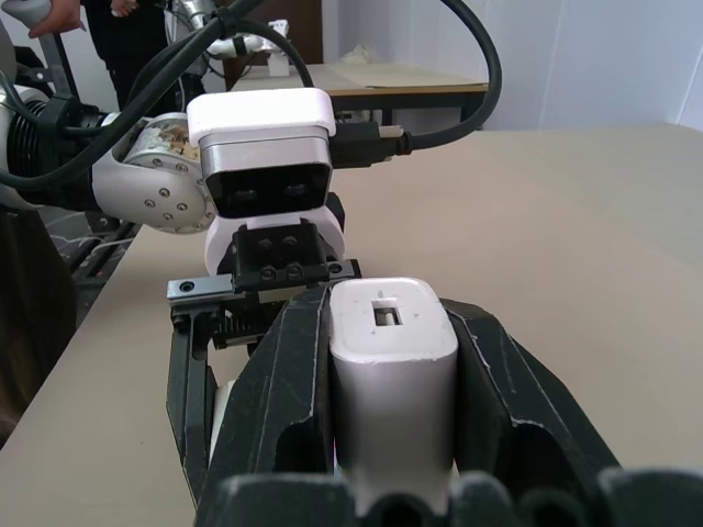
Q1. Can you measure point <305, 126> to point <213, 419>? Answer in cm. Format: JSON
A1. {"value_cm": 9.9}

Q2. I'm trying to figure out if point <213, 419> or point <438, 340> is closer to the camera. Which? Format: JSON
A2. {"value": "point <438, 340>"}

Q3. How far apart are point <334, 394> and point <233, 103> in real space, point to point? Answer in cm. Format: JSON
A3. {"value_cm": 10.2}

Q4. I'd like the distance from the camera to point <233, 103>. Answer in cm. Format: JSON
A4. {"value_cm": 13.7}

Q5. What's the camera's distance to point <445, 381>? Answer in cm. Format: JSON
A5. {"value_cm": 7.1}

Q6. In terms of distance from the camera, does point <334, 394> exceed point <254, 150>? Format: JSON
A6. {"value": false}

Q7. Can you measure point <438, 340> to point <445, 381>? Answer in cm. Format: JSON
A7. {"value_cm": 0.7}

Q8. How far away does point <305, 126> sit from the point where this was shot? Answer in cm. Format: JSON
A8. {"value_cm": 14.1}

